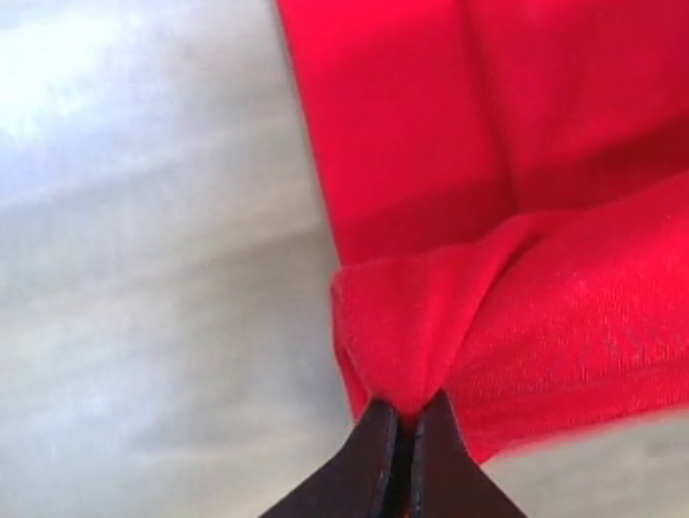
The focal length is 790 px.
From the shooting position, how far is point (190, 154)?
23.6 centimetres

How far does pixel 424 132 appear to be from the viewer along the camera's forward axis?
0.779 feet

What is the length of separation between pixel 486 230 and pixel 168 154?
0.096 meters

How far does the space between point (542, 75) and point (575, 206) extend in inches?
1.60

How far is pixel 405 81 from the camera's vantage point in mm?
234

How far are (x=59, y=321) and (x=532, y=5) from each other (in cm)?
16.6

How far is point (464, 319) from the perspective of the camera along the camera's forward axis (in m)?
0.147

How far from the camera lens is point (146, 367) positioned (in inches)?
9.77

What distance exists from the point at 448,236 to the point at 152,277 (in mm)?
89

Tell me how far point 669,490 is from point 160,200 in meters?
0.210

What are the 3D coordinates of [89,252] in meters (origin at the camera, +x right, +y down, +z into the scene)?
(-0.073, -0.001, 0.239)

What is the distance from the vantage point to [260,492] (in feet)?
0.859

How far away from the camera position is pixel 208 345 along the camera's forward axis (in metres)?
0.249

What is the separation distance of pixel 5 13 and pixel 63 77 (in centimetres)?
2.1

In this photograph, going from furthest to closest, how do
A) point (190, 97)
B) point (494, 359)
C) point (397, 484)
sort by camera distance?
1. point (190, 97)
2. point (494, 359)
3. point (397, 484)

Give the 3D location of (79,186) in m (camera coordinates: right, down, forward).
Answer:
(-0.074, -0.020, 0.235)

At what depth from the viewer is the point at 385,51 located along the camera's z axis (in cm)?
23.3

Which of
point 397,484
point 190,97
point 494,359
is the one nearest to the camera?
point 397,484

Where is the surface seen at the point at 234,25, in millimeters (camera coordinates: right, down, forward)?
(-30, -65, 230)

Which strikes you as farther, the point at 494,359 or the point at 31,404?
the point at 31,404

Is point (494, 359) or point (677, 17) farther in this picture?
point (677, 17)

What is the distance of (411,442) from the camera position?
0.375 ft
